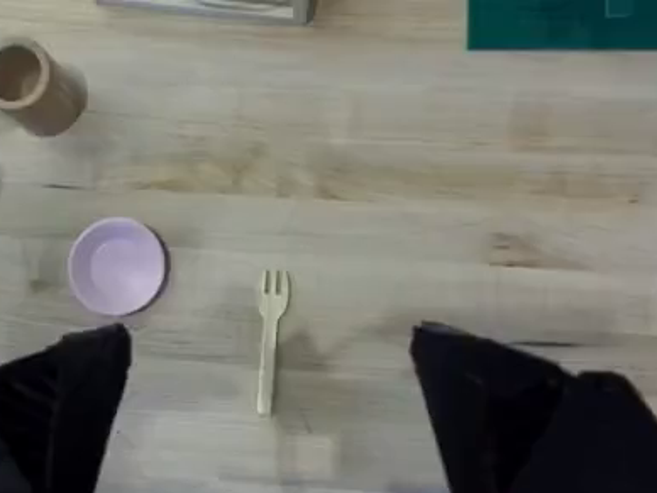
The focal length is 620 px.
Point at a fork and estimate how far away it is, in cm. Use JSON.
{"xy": [268, 341], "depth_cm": 48.8}
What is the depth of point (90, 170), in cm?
51.7
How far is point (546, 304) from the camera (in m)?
0.47
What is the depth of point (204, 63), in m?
0.52
